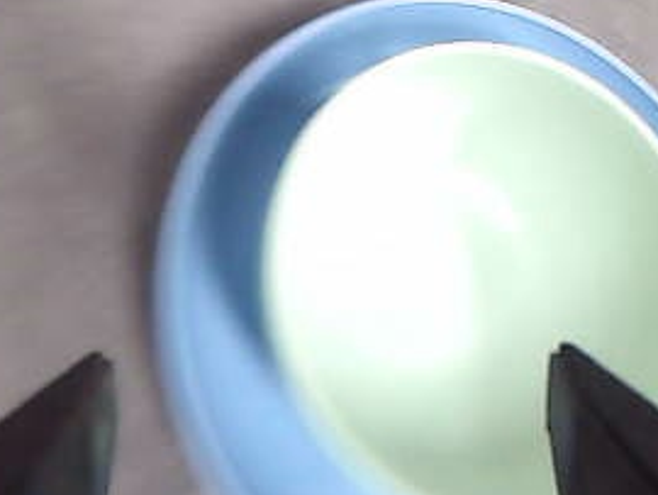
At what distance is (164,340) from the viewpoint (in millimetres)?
305

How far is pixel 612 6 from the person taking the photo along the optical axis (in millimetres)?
410

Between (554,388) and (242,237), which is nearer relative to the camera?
(554,388)

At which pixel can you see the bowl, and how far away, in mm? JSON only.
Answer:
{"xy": [493, 279], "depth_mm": 367}

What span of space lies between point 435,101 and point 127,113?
0.095 metres

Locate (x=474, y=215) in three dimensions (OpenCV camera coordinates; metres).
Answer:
(0.048, -0.011, 0.369)

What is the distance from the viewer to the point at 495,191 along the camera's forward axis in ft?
1.208

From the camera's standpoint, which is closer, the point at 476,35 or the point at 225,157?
the point at 225,157

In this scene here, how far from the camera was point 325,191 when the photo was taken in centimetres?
35.2

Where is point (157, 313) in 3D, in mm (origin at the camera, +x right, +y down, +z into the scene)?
(-51, 19, 331)

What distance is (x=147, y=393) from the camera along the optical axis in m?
0.326

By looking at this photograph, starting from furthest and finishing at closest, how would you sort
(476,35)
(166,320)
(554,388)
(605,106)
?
(476,35) → (605,106) → (166,320) → (554,388)

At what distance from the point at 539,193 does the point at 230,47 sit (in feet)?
0.365

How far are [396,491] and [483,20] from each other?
0.517 ft

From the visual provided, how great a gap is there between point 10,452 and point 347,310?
0.819 ft

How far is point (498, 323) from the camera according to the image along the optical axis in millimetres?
365

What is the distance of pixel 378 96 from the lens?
32.0cm

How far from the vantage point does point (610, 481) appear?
102 millimetres
